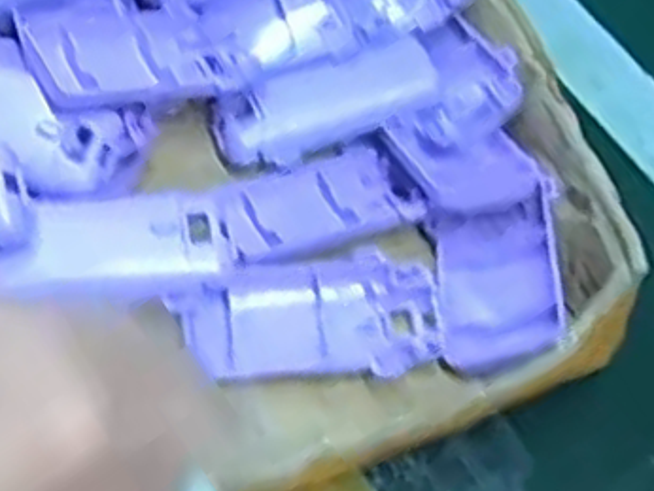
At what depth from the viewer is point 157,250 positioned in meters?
0.41

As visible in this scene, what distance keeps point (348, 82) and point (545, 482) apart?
17.9cm

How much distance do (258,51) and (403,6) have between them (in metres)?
0.07

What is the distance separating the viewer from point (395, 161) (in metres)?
0.48

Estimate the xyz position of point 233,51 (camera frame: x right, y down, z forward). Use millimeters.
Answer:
(-41, -84, 495)

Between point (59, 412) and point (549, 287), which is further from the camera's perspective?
point (549, 287)

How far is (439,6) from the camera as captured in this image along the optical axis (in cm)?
50.4

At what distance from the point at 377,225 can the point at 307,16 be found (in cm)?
11.3

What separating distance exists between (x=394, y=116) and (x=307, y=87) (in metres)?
0.04

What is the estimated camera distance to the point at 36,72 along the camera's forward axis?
438 millimetres

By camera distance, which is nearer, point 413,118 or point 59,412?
point 59,412

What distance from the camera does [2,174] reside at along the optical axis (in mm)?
399

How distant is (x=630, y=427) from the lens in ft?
1.47

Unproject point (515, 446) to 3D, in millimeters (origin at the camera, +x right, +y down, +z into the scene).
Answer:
(69, 75, 431)

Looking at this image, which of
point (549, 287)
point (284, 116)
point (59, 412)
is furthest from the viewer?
point (284, 116)

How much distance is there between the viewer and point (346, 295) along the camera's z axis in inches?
17.23

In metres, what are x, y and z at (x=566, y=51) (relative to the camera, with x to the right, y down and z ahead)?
(0.111, -0.090, 0.545)

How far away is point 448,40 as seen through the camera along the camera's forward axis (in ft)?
1.64

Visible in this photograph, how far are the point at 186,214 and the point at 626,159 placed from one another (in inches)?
7.84

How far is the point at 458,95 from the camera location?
1.612 ft

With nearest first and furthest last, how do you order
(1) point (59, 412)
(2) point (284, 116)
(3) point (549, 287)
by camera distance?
(1) point (59, 412) → (3) point (549, 287) → (2) point (284, 116)

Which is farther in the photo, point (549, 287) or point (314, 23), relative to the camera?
point (314, 23)

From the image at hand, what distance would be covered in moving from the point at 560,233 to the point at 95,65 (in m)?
0.19
